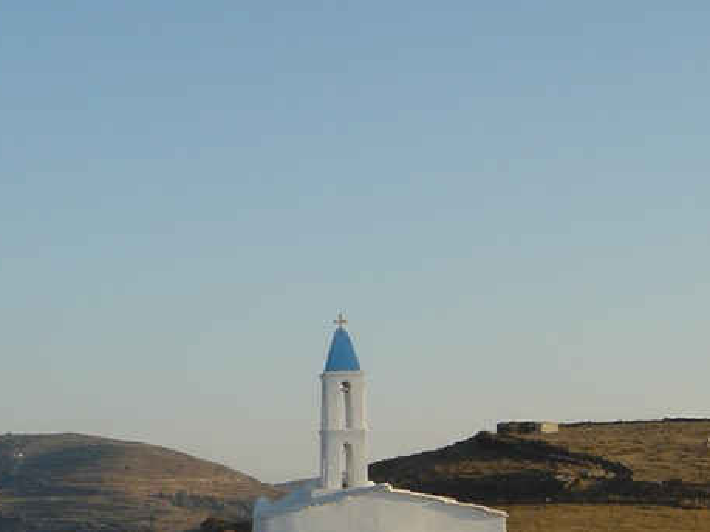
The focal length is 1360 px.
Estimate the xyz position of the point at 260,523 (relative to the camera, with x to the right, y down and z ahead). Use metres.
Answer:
(-1.47, 4.04, 21.02)

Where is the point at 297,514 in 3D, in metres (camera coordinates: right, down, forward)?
(-0.87, 3.82, 20.72)

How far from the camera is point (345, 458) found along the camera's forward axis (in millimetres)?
22953

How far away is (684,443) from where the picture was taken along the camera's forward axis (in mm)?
60959

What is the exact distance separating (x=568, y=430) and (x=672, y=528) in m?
24.9

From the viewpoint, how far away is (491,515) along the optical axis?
21.7 meters

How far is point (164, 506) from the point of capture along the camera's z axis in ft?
256

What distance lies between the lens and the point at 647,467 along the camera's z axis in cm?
5286

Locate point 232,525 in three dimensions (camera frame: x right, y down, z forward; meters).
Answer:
(-3.73, 7.97, 41.16)

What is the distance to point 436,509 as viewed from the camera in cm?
2149

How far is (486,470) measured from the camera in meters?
53.1

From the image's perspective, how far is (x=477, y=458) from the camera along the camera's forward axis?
2253 inches

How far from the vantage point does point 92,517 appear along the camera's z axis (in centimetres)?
7414
